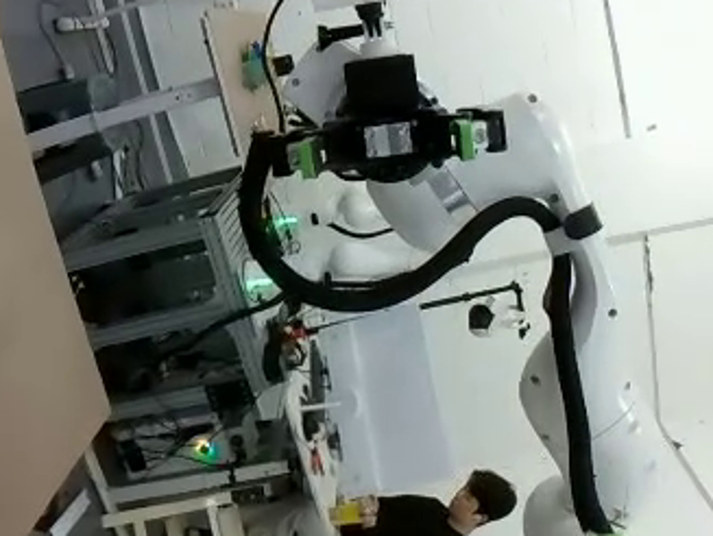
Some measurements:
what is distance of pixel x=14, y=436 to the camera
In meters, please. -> ~0.724 meters
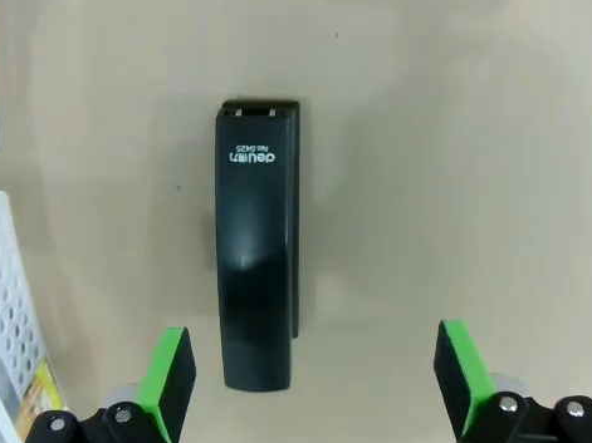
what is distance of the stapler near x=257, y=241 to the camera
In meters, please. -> ~0.165 meters
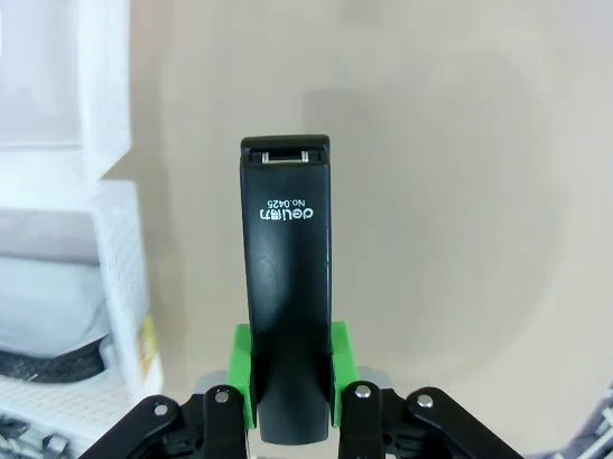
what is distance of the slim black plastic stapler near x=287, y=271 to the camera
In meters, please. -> ~0.117 meters
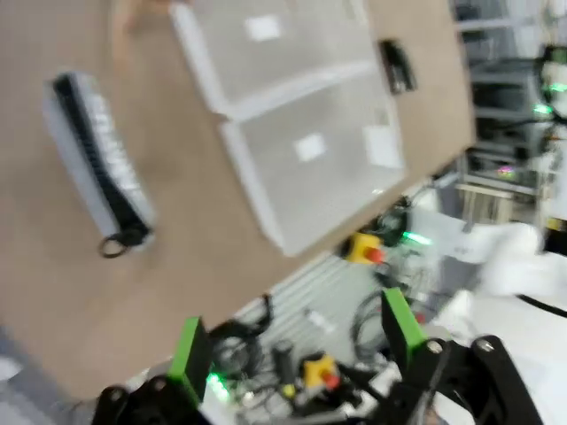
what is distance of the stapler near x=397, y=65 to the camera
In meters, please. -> ~0.569 meters
